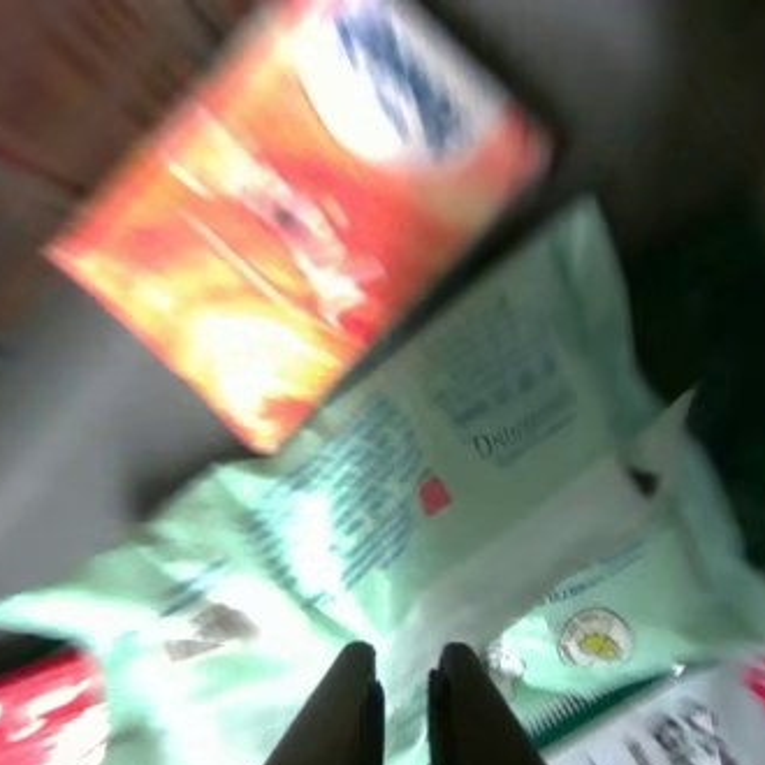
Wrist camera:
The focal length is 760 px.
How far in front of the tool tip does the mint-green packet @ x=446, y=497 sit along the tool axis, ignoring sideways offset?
Something like 0.042 meters.
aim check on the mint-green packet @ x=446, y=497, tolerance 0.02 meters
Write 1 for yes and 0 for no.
1
